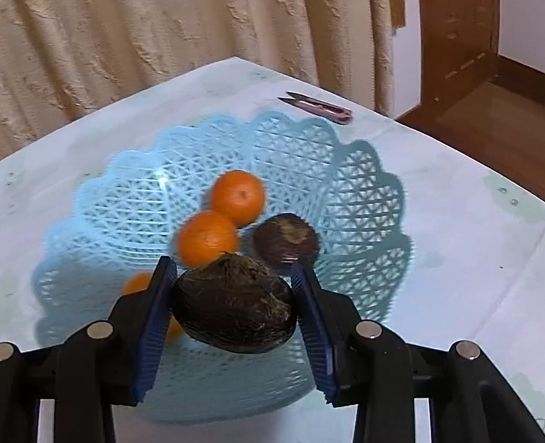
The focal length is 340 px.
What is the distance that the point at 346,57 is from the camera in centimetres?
79.7

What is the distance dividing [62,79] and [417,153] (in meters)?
0.572

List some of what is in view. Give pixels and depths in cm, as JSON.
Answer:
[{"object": "light blue lattice basket", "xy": [345, 195], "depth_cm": 20.9}, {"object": "dark round fruit", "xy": [284, 238], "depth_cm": 19.5}, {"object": "dark brown fruit", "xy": [235, 303], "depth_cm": 10.1}]

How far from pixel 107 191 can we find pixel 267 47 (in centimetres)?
64.9

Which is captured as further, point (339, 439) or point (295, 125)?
point (295, 125)

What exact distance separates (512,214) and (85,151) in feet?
1.451

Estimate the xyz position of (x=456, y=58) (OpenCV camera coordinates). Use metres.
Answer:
(0.975, -0.786, 1.417)

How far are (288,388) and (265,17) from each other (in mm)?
776

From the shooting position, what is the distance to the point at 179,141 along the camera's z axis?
24.9 cm

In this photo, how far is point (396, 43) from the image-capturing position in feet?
3.597

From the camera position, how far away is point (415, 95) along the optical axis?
4.423 feet

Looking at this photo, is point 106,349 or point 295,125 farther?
point 295,125

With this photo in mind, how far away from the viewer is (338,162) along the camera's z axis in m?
0.215

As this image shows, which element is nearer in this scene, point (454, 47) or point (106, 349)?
point (106, 349)

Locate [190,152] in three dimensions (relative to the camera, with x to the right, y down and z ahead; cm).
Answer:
(-6.3, -5.3, 25.3)

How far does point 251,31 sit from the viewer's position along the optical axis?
0.668m

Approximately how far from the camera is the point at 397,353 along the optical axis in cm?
7.2

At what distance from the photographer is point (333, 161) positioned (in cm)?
21.9
